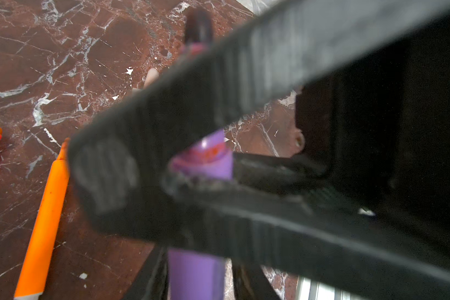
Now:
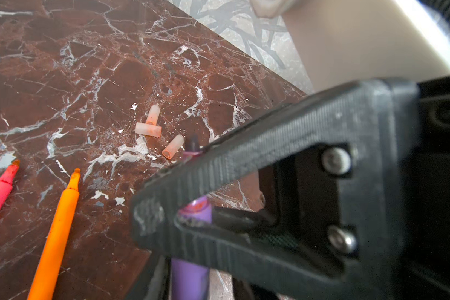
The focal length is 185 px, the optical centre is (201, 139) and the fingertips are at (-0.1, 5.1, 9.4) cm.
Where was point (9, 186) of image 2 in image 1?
out of view
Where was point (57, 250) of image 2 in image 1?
[50, 223]
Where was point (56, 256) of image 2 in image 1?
[50, 230]
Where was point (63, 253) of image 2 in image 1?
[58, 226]
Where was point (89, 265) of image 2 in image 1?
[87, 239]
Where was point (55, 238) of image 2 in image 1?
[47, 212]
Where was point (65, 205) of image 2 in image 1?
[55, 177]
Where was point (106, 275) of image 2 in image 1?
[104, 248]
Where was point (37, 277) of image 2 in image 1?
[29, 252]
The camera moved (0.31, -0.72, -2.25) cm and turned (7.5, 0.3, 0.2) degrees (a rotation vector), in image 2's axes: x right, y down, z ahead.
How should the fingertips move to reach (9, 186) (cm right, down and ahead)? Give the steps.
In image 1: out of view, so can't triangulate
Depth by eye ≈ 17.6 cm
Right of the camera ≈ -18.4 cm
Down from the camera ≈ 4.3 cm
From the fingertips = (right, down, depth) - fingertips = (-18.4, 4.3, 17.6) - (-0.1, 5.1, 9.4) = (-18.3, -0.8, 8.2) cm
Is that point where the fingertips would close? no
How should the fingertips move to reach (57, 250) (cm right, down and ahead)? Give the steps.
In image 1: (50, 223)
Lens distortion: small
With the camera's turn undone = (50, 223) rotated by (-7.5, -0.3, -0.2) degrees = (38, 255)
Parallax in x = 38 - 57 = -19 px
Pixels from centre = 38 - 201 = -163 px
Depth = (focal length × move right - pixels from centre × move ahead) / parallax = (185 × 0.31 - (-163) × (-2.25)) / (-19) = (57.35 - 366.75) / (-19) = -309.4 / (-19) = 16.3 cm
Right of the camera ≈ -12.7 cm
Down from the camera ≈ 9.2 cm
From the fingertips = (right, down, depth) - fingertips = (-12.7, 9.2, 16.3) - (-0.1, 5.1, 9.4) = (-12.6, 4.1, 6.9) cm
Is that point where the fingertips would close? no
